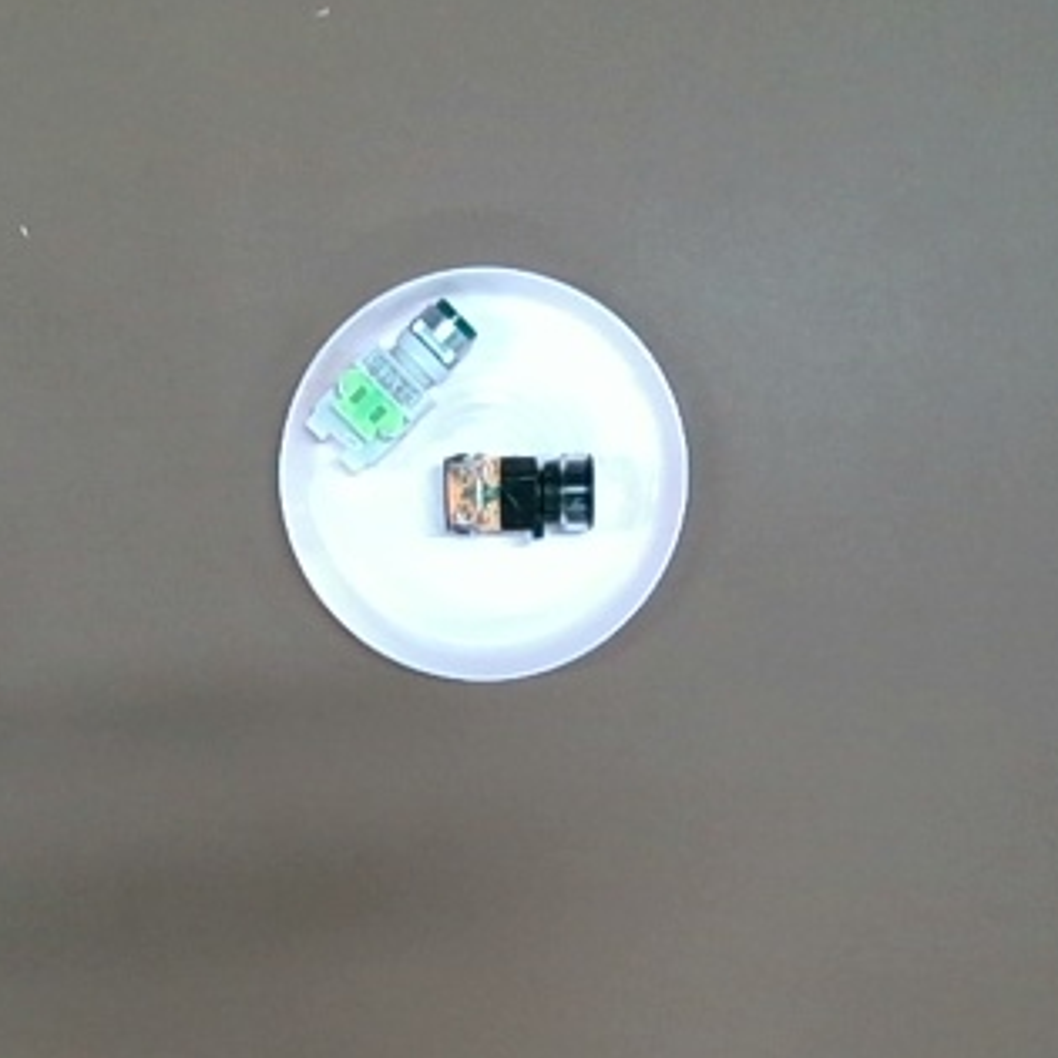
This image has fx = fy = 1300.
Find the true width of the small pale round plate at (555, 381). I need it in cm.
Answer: around 18.5 cm
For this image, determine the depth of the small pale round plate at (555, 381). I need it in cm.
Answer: around 59.5 cm
